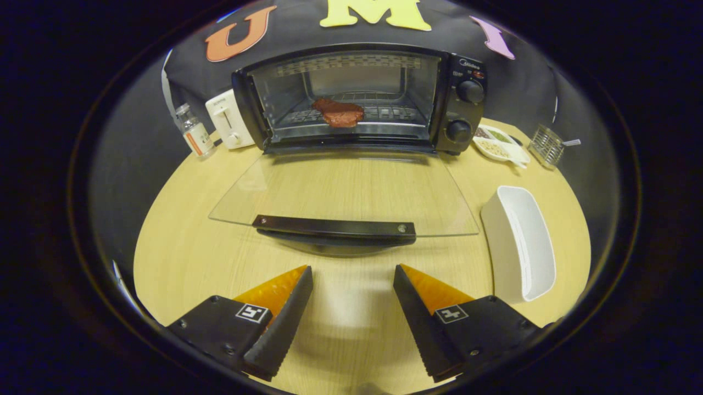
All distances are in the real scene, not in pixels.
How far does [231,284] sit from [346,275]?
122 mm

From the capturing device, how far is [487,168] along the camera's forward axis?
23.9 cm

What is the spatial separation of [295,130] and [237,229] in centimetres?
18.8

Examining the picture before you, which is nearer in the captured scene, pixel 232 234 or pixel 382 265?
pixel 382 265

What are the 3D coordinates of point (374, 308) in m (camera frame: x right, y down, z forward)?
(0.015, 0.102, 0.120)

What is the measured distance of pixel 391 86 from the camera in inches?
13.00

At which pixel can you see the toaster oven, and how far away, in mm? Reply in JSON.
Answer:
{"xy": [362, 99], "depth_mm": 340}

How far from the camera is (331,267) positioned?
148mm

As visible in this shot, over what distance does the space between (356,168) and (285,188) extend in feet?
0.343

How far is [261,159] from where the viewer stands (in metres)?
0.284

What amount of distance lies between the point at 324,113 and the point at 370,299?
279 millimetres

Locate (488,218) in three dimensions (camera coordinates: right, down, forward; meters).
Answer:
(0.154, 0.024, 0.163)

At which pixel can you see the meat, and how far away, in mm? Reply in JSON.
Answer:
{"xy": [338, 113], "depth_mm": 231}

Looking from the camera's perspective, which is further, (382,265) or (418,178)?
(418,178)

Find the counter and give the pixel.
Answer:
(181,241)

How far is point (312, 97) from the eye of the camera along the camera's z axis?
35.5 cm

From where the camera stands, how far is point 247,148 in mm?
324

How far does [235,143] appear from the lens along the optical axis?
0.294 meters

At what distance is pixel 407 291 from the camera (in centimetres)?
10.4

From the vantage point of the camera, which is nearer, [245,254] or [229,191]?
[245,254]
